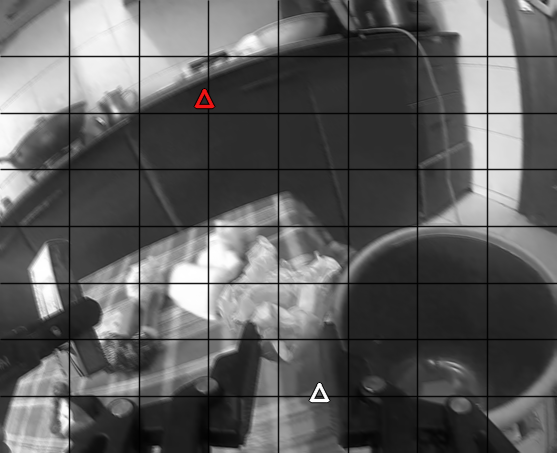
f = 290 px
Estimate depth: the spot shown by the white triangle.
17.3 centimeters

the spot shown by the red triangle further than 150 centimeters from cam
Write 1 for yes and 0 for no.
0

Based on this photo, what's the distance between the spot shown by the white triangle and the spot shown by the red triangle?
65.0 centimeters

